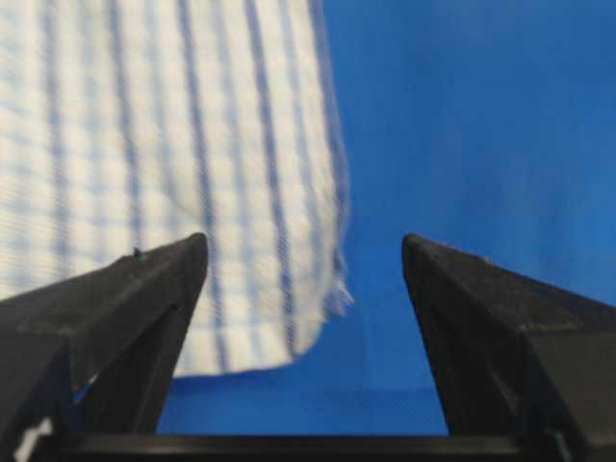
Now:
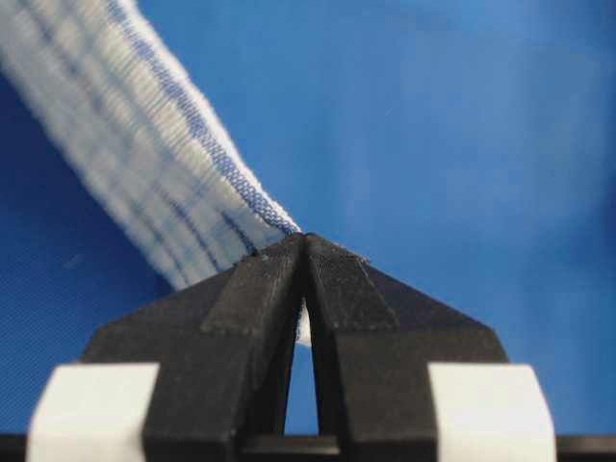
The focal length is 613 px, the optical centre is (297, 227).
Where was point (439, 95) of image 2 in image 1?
out of view
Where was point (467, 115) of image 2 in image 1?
out of view
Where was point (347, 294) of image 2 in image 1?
on the gripper
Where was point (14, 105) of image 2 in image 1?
out of view
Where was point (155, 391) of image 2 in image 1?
on the gripper
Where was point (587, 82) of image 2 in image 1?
out of view
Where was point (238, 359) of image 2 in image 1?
on the gripper
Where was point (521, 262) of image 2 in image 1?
out of view
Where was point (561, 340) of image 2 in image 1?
out of view
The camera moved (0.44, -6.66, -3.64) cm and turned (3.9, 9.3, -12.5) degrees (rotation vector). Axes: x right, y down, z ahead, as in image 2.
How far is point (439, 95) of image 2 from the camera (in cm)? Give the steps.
Match in image 1: out of view, so can't triangulate
Estimated depth ≈ 36.0 cm
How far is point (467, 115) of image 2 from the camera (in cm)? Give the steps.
Match in image 1: out of view, so can't triangulate
Estimated depth ≈ 36.2 cm
